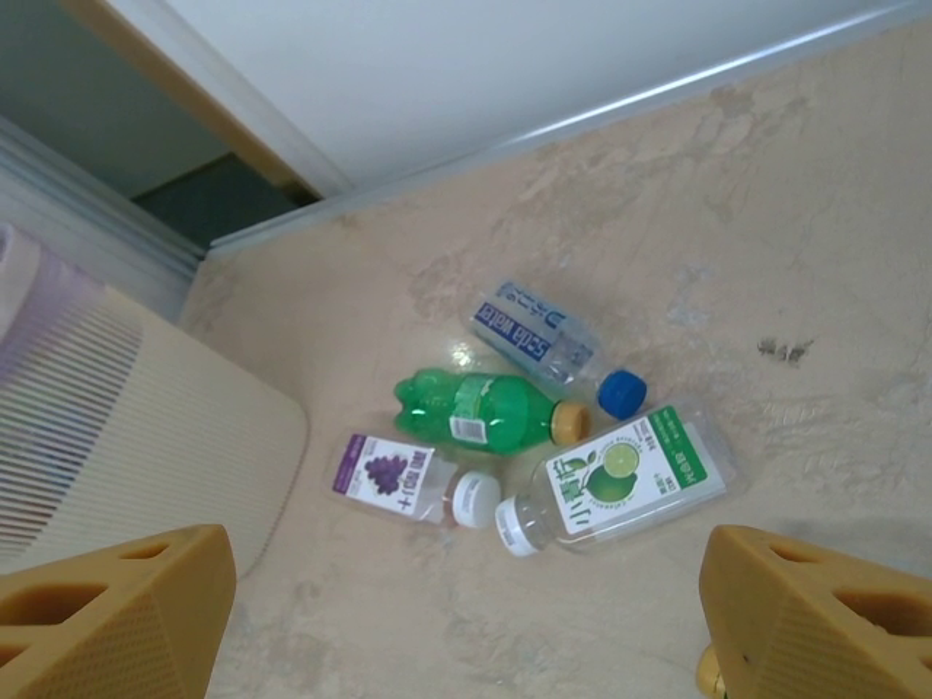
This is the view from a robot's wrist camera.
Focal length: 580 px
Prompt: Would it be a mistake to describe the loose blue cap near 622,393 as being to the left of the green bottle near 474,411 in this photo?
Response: Yes

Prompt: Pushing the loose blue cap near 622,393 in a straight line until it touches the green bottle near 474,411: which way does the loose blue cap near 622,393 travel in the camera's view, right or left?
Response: Left

